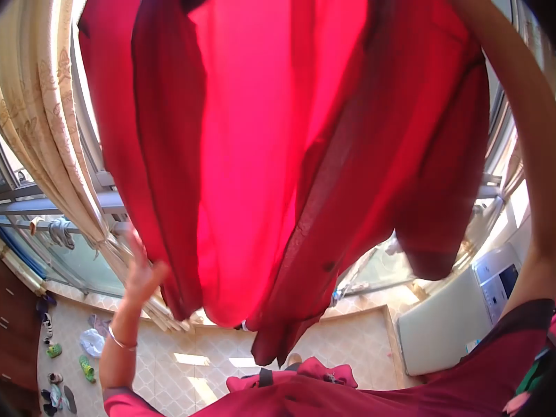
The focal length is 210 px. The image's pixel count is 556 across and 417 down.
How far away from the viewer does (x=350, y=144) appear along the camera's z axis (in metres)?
0.161

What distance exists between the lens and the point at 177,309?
0.362m

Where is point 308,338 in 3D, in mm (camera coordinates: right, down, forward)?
(215, 865, 1225)

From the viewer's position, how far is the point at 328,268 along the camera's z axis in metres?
0.231

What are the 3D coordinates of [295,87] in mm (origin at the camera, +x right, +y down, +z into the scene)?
(15, -96, 150)

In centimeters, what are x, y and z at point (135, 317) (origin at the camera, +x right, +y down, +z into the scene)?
(-22.3, 17.7, 25.1)

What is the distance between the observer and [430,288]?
1157 mm

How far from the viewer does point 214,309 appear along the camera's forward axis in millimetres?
381

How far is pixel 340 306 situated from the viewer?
1298 millimetres

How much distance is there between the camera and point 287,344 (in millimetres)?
329

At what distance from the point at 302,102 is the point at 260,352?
0.410m

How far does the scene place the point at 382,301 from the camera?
4.325ft

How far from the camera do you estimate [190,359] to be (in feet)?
3.375
